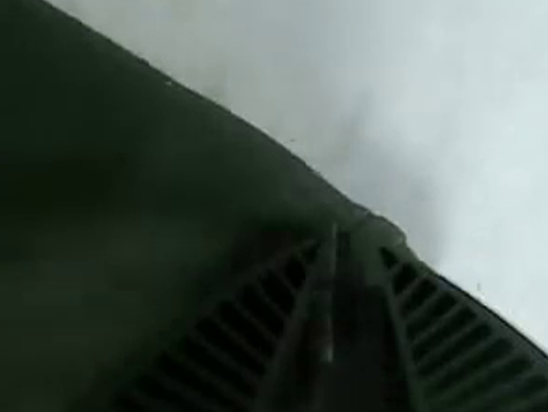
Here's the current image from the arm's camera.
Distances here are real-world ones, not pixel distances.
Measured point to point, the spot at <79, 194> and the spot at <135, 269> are 1.5 centimetres apart.
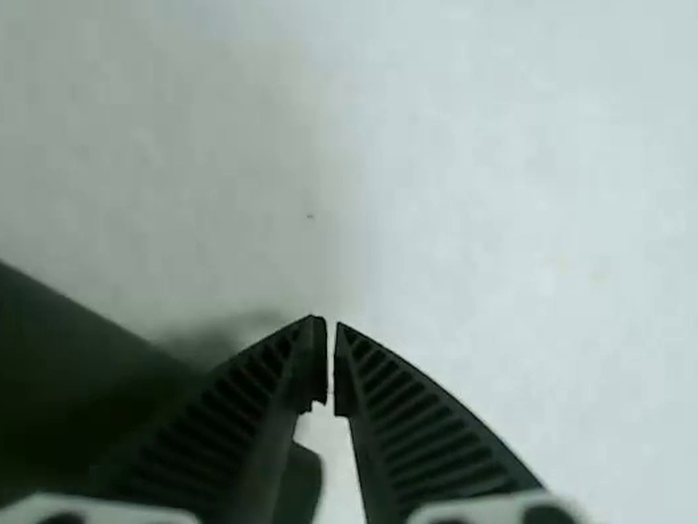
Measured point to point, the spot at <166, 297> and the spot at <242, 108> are 4.2 centimetres apart.
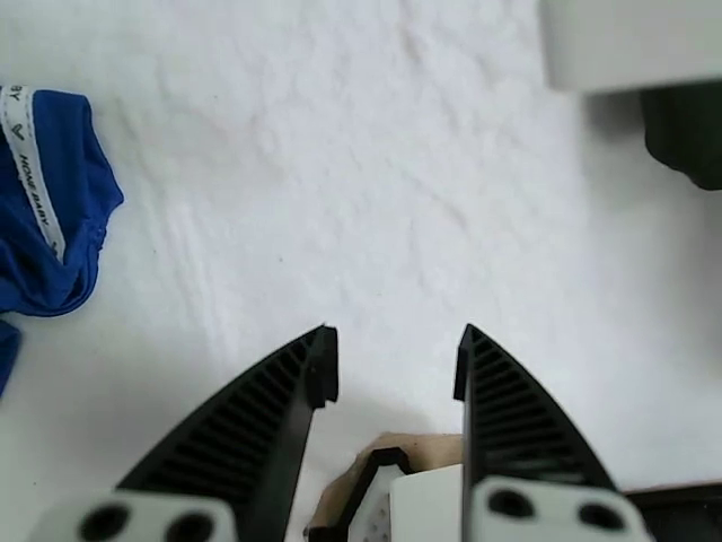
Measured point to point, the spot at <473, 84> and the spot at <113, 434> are 23.6 centimetres apart.
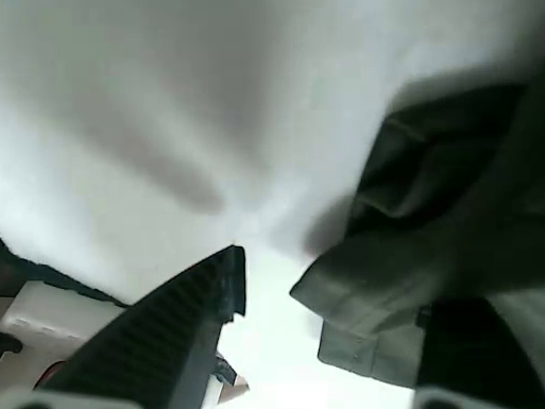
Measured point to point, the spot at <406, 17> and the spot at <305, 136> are 3.1 centimetres apart.
